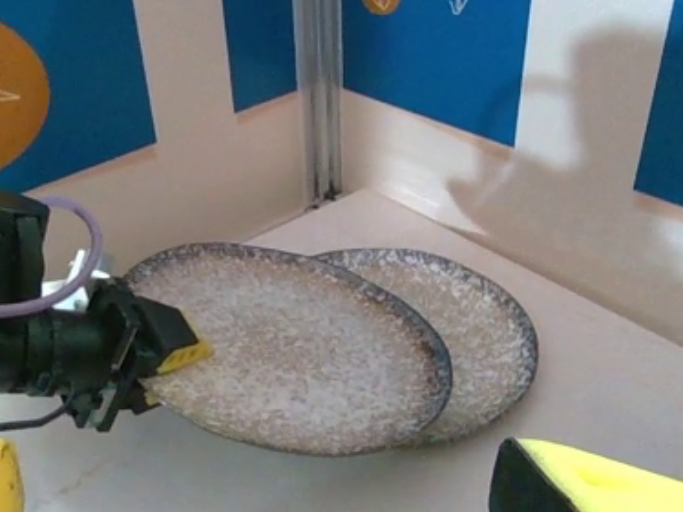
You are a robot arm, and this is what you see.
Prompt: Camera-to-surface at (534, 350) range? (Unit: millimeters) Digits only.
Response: 643

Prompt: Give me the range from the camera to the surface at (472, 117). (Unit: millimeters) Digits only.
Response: 773

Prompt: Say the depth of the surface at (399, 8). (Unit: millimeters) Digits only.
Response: 780

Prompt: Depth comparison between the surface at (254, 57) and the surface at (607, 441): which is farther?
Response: surface at (254, 57)

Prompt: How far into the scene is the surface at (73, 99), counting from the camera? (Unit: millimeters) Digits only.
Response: 688

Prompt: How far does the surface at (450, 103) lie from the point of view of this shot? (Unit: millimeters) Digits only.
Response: 785

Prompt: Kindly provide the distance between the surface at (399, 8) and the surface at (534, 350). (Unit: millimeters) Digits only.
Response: 388

